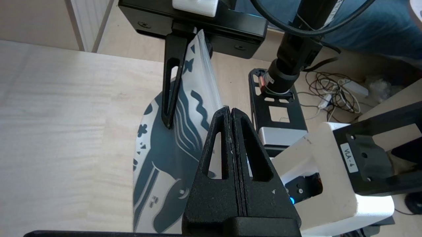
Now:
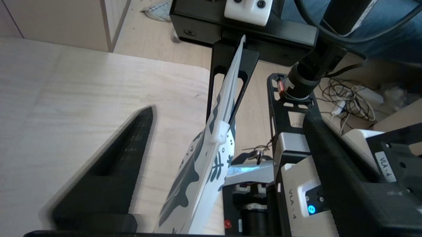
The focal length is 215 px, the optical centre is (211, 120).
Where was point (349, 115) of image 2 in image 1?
[335, 108]
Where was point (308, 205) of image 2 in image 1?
[289, 196]
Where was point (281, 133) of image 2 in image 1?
[262, 128]
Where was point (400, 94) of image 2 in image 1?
[384, 87]
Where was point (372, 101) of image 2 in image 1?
[357, 93]
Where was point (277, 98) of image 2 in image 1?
[258, 93]
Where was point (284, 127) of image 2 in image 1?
[264, 122]
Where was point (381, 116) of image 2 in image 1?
[366, 108]
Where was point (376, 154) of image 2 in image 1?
[341, 145]
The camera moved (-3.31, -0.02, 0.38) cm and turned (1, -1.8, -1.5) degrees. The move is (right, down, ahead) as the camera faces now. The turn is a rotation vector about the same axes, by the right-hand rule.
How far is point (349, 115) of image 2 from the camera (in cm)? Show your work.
Match in image 1: (335, 108)
Lens distortion: small
Without the rotation = (335, 108) rotated by (-1, 1.8, 1.5) degrees = (344, 115)
Disparity in x = 344 − 349 = -5 px, too small to triangulate
Depth ≈ 160.6 cm
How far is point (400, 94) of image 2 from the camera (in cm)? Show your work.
Match in image 1: (384, 87)
Lens distortion: small
Without the rotation = (384, 87) rotated by (-1, 1.8, 1.5) degrees = (396, 95)
Disparity in x = 396 − 400 = -4 px, too small to triangulate
Depth ≈ 171.4 cm
